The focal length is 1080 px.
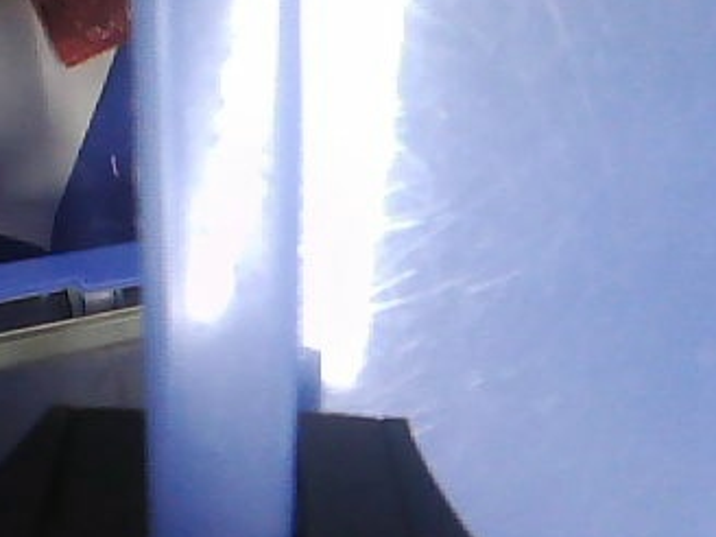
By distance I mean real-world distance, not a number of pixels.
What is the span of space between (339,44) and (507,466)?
0.269ft

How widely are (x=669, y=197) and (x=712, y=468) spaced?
0.179 feet

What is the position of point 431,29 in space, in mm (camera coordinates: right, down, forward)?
(11, -35, 162)

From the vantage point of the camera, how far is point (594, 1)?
0.554ft

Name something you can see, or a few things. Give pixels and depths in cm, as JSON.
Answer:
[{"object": "blue tray", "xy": [621, 217], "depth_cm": 18.4}]

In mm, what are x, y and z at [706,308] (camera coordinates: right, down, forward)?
(59, 7, 196)

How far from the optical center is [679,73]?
0.581ft

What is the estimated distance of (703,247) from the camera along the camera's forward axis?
19.2 cm

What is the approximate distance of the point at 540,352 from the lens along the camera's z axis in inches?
7.39

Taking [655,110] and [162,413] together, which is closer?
[162,413]

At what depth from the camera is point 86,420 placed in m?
0.106

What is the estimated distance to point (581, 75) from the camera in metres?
0.172

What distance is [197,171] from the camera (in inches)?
3.38

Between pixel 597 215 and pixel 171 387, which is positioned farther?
pixel 597 215

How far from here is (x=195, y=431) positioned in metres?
0.092

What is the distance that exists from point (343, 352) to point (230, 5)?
0.335 ft
